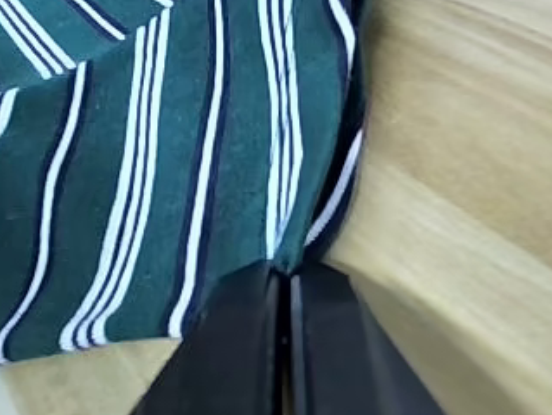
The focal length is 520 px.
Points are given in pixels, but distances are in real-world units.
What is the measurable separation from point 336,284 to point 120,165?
0.191 feet

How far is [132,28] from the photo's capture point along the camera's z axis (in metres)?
0.15

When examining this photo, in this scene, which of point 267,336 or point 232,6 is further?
point 232,6

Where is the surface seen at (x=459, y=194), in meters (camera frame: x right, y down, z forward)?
(0.037, -0.003, 0.104)

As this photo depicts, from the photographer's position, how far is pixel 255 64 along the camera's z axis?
12.0 cm

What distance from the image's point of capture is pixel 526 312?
0.293 ft

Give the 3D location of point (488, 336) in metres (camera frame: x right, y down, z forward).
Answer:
(0.037, 0.022, 0.089)

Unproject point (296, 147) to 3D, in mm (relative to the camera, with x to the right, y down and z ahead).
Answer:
(4, -12, 108)

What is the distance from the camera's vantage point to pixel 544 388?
83mm

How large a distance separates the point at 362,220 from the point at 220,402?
5.4cm

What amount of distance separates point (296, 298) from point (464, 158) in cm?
4.8

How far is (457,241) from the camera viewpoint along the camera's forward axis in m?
0.10

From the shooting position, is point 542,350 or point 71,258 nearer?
point 542,350

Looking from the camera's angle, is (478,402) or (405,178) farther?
(405,178)

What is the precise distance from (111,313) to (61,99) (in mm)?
56

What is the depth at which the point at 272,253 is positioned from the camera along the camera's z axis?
9.9 cm

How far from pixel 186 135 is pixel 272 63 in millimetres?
25

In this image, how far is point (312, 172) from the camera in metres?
0.10

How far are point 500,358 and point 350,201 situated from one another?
41 mm

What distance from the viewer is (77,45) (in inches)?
6.25

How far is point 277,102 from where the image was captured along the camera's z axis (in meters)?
0.11
